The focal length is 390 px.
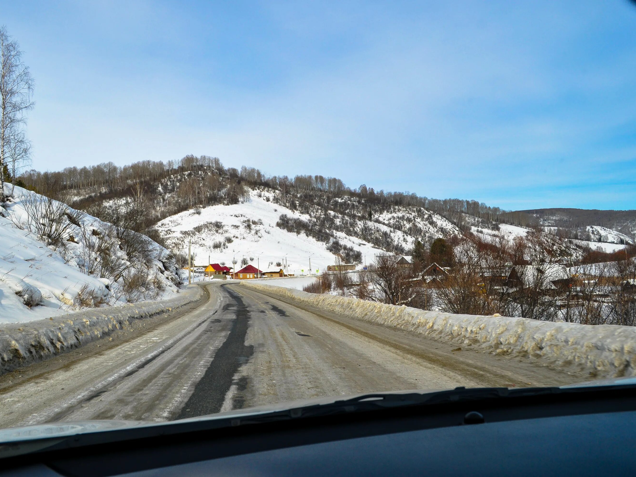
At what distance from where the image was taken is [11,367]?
6405 millimetres

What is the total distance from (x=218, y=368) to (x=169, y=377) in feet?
2.91

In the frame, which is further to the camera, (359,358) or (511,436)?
(359,358)

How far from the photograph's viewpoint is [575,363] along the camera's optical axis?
6393 mm

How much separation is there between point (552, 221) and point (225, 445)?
6190cm

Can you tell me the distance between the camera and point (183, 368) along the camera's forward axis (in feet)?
20.7

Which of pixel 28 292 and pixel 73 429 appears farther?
pixel 28 292

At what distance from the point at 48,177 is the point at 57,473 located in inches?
1372

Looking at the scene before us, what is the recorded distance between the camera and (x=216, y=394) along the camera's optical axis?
4901mm

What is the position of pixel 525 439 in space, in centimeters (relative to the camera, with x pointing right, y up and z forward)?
(111, -108, 214)

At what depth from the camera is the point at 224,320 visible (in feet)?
47.5

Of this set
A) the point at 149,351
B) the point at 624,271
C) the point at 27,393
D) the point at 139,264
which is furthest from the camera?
the point at 139,264

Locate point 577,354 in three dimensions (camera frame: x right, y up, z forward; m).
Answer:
(4.19, -1.88, 6.47)

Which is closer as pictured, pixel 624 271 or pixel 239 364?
pixel 239 364

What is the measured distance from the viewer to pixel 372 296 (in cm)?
2835

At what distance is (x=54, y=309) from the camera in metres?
12.4

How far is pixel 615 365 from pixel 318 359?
14.8 ft

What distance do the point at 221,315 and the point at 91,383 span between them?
11413 mm

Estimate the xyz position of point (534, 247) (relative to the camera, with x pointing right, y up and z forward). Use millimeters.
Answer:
(10520, -425, 19413)

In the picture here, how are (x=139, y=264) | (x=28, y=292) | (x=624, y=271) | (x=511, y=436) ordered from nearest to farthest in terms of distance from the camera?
1. (x=511, y=436)
2. (x=28, y=292)
3. (x=624, y=271)
4. (x=139, y=264)

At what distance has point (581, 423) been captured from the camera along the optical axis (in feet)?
7.91

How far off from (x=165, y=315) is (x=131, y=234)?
55.2 ft

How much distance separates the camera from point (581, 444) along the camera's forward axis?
6.64 ft
